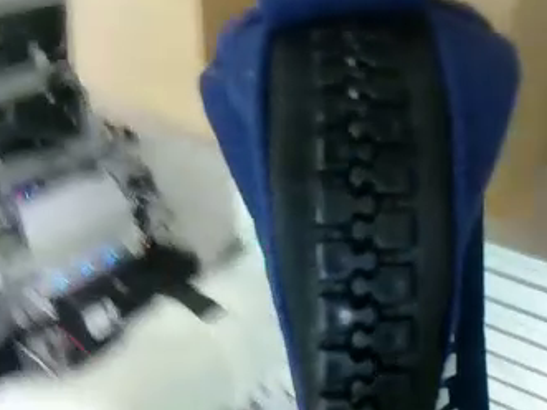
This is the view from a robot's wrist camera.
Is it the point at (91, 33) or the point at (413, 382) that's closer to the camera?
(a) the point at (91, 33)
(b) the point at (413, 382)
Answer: b
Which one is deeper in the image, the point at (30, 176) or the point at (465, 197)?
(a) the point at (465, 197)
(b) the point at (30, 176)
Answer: b
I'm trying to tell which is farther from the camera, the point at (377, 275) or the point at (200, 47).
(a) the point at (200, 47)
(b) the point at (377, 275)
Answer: a
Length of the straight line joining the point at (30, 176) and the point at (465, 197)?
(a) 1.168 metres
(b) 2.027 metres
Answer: b
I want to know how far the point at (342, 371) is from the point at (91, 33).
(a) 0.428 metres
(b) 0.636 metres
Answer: a
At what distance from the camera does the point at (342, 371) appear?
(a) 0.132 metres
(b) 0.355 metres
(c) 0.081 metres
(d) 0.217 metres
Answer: c
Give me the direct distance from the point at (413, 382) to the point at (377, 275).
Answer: 0.017 metres.
